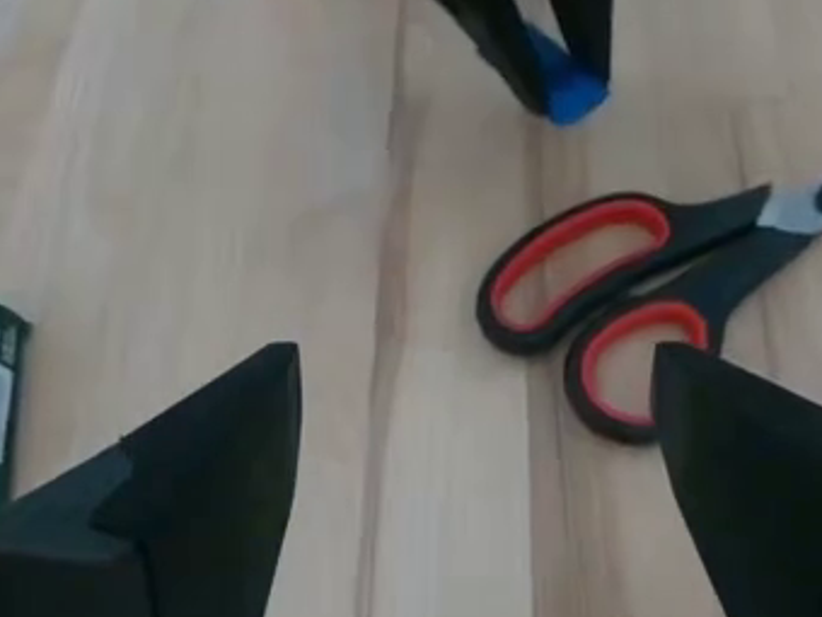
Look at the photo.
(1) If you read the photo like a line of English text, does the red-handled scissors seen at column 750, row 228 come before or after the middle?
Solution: after
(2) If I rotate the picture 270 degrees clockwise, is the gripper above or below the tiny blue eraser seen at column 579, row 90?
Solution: below
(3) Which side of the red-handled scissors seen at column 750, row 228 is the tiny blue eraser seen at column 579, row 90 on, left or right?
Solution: left
